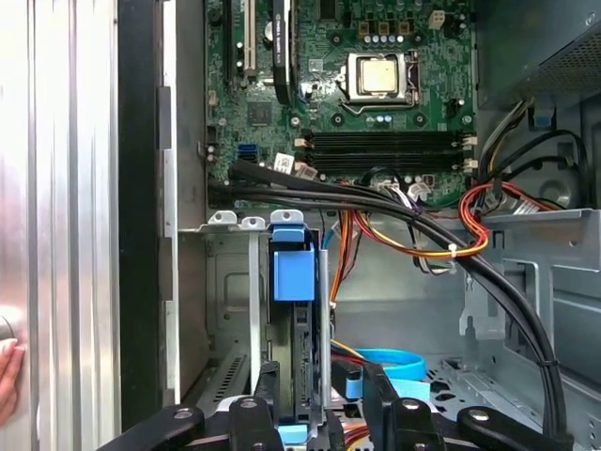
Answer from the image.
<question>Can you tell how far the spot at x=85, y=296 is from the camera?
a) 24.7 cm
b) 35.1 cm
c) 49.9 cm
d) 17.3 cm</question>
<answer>b)</answer>
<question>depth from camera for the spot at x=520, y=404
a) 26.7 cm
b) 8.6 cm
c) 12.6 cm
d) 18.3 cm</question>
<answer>a)</answer>
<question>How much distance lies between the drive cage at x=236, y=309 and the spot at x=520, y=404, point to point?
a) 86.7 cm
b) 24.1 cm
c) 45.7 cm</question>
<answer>b)</answer>
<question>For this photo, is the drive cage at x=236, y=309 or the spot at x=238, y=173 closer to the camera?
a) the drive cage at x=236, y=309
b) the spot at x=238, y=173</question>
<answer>b)</answer>
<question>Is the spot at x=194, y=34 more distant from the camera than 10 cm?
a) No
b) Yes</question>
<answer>b)</answer>
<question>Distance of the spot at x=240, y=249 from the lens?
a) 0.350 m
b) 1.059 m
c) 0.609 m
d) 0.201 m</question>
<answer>a)</answer>
